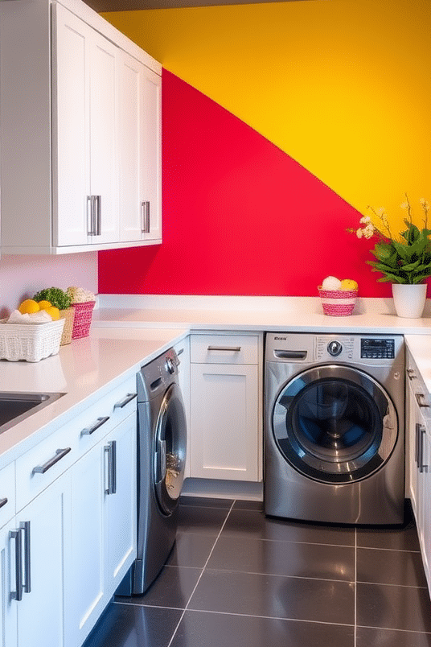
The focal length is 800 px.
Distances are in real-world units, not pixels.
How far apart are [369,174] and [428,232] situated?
45 cm

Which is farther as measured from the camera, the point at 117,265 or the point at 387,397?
the point at 117,265

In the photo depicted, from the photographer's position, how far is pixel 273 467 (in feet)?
12.3

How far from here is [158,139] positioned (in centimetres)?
431

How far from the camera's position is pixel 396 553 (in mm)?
3374

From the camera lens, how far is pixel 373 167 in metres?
4.17

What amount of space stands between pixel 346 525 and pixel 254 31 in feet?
8.43

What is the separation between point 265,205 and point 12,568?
2817 millimetres

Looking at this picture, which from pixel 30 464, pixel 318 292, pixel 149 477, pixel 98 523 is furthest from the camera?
pixel 318 292

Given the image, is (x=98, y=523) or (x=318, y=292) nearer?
(x=98, y=523)

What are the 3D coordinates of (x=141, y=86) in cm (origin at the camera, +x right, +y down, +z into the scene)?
(-37, -119, 393)

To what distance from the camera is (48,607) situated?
2.10 metres

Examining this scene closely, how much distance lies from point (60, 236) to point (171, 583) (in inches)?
54.0

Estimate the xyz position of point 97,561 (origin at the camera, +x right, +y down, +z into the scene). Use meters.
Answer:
(-0.36, 0.73, 2.51)

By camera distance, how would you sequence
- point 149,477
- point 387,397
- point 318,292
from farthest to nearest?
1. point 318,292
2. point 387,397
3. point 149,477

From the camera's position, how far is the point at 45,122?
288 centimetres

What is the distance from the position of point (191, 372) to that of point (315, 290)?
0.89 metres

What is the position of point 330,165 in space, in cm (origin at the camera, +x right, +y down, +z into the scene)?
(61, -85, 421)

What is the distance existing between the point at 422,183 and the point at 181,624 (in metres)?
2.53

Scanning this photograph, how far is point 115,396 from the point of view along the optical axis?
2.65 m

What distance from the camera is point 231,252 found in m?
4.36

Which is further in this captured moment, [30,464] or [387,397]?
[387,397]

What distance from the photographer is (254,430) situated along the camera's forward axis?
12.6 ft
